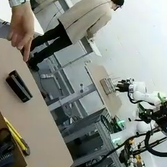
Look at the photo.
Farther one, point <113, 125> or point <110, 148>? Point <113, 125>.
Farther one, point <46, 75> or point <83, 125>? Point <46, 75>.
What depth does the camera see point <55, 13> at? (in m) 4.09 meters.
